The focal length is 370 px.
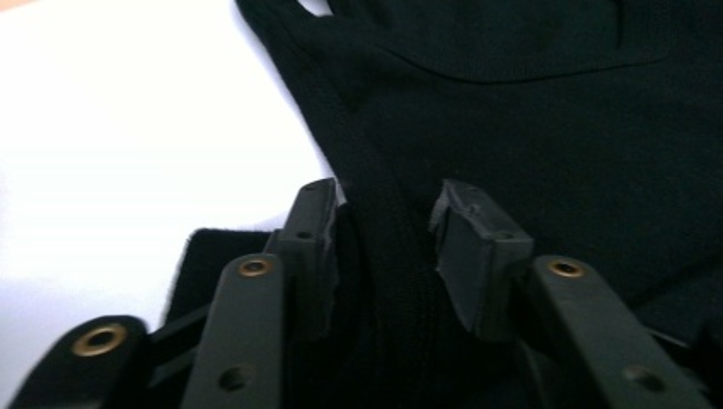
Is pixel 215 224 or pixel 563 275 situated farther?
pixel 215 224

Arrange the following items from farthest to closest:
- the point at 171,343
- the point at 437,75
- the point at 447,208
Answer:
the point at 437,75
the point at 447,208
the point at 171,343

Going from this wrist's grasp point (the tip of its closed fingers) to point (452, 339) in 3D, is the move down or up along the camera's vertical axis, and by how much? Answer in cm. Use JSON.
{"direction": "down", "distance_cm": 3.3}

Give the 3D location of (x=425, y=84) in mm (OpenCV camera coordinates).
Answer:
(29, -54, 166)

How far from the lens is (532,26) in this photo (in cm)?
18.3

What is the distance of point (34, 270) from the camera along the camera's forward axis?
0.125 metres

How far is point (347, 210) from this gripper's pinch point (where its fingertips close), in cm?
1.7

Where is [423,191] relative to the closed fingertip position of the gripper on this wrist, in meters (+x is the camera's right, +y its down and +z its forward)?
(0.013, -0.007, 0.022)

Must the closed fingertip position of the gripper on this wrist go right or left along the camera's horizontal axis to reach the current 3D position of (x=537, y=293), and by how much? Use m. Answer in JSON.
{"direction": "right", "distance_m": 0.022}

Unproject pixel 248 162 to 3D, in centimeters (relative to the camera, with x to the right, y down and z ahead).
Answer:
(-4.4, -1.6, 14.3)

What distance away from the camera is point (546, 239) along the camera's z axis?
12.4 cm

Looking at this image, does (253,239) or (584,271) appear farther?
(253,239)

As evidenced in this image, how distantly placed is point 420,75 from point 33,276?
0.166m

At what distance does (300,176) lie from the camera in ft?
0.440

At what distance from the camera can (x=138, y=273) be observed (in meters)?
0.123

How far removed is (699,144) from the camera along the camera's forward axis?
15.3 cm

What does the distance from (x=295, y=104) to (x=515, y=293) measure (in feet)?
0.393

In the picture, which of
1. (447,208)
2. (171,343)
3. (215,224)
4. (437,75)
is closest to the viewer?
(171,343)

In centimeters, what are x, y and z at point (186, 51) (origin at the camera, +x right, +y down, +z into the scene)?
(-8.2, -7.1, 17.2)

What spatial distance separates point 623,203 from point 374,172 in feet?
0.298

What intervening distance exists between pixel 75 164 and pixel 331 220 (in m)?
0.121

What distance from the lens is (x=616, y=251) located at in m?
0.122

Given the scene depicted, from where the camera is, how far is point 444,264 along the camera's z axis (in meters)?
0.099

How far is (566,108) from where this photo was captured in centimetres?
16.5

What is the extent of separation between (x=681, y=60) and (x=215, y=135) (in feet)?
0.709

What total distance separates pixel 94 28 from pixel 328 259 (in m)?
0.188

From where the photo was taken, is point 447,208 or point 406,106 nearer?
point 447,208
